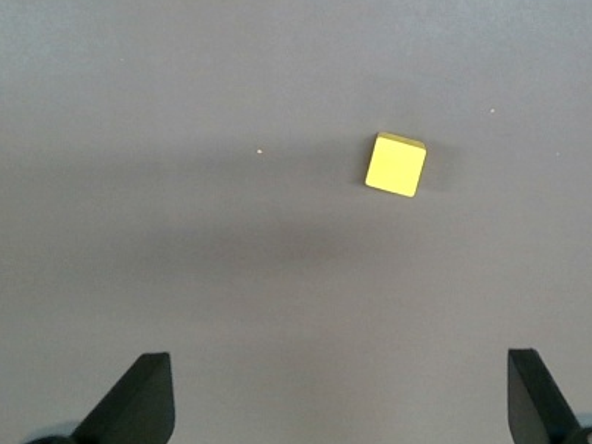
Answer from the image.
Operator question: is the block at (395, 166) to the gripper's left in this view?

no

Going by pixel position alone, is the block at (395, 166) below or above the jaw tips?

above

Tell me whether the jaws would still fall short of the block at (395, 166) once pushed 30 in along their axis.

no

